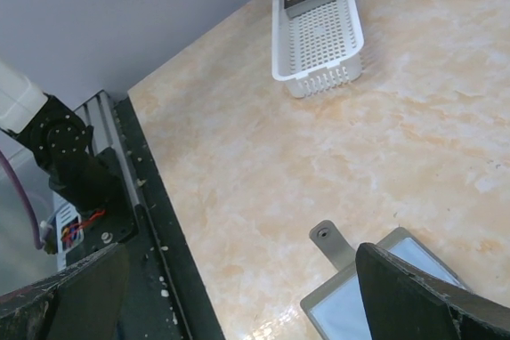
you're the gripper. is the white ribbed tray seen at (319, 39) less than 300 mm from your fingertips? -> no
